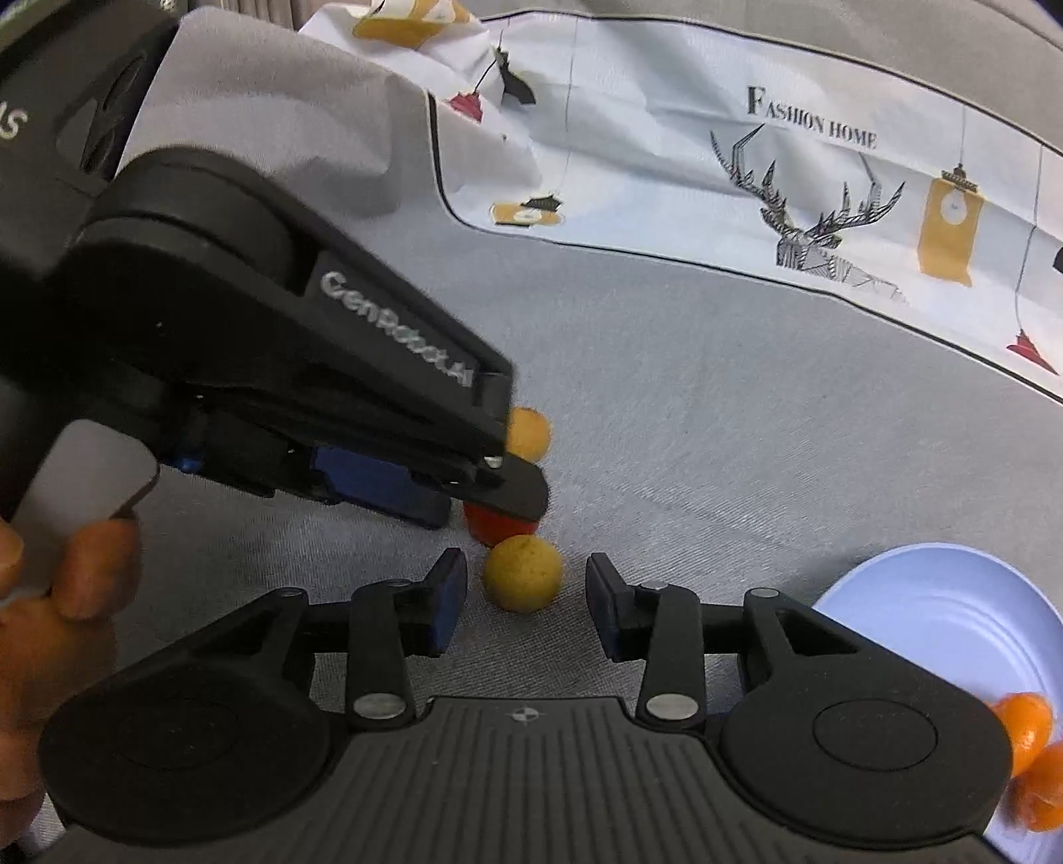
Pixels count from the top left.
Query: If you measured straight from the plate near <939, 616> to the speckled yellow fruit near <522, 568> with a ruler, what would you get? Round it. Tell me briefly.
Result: Estimated: 18 centimetres.
